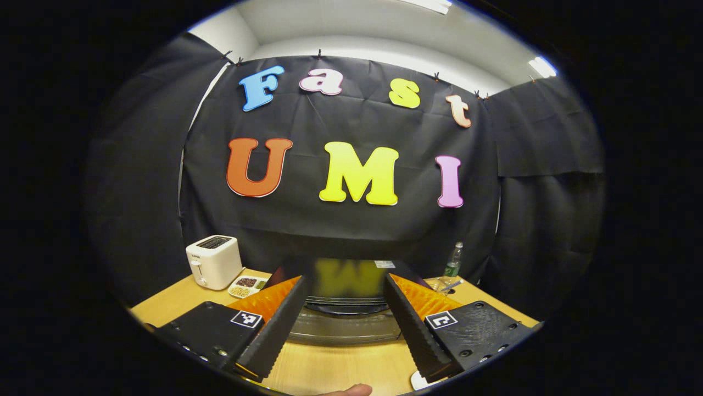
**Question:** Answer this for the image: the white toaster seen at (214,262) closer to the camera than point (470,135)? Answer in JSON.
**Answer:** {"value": true}

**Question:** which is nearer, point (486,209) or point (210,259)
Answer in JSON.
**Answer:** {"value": "point (210,259)"}

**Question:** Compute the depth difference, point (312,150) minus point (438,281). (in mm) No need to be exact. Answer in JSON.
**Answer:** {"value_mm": 131}

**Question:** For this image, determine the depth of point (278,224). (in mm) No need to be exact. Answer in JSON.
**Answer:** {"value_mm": 634}

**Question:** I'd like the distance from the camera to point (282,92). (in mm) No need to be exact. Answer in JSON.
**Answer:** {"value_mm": 644}

